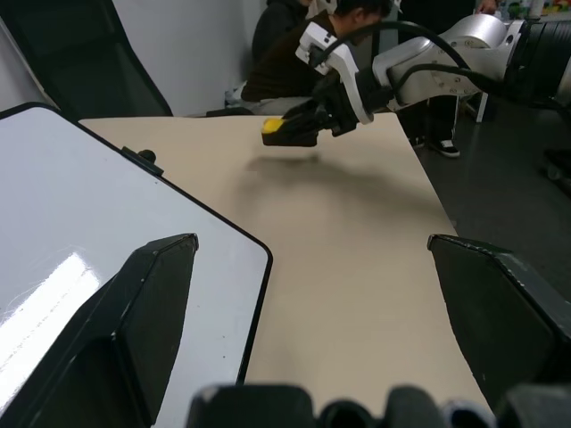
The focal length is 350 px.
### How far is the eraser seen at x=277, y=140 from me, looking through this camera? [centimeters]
About 43.0 centimeters

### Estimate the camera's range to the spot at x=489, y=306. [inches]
About 3.0 inches

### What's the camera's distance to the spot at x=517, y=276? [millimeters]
About 67 millimeters

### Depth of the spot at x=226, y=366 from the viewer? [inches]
About 7.7 inches

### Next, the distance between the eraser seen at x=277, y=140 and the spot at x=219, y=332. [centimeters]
About 27.5 centimeters

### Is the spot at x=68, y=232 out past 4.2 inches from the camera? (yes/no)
Yes

